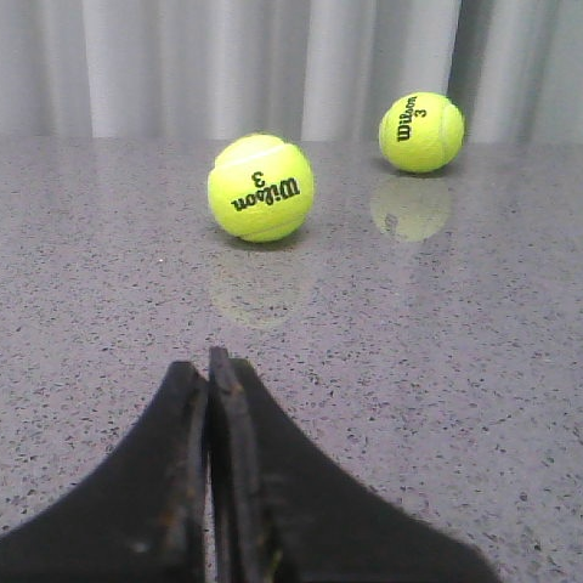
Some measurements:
**Question:** In standard image pixel coordinates, would the check x(the Wilson tennis ball at column 260, row 179) > x(the plain yellow-green ball at column 422, row 126) pass?
**Answer:** no

**Question:** From the camera's view, to catch the Wilson tennis ball at column 260, row 179 before it topples sideways into the plain yellow-green ball at column 422, row 126, put the support on its right or left side?
**Answer:** right

